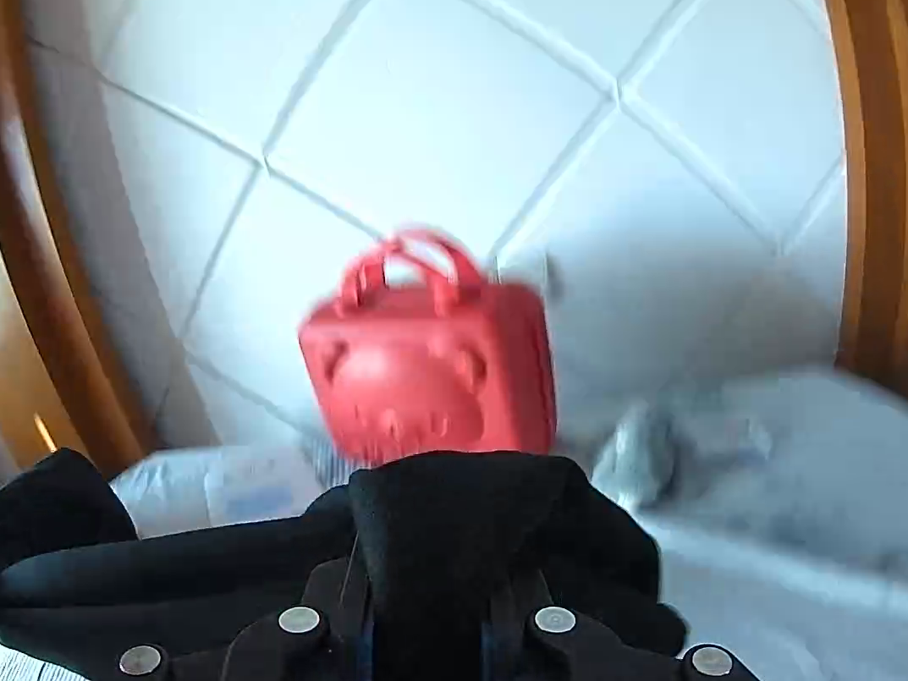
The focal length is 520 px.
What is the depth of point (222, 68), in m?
0.723
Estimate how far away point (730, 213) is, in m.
0.755
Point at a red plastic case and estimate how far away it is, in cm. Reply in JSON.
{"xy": [433, 365], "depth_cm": 54.5}
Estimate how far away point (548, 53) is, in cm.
67.7
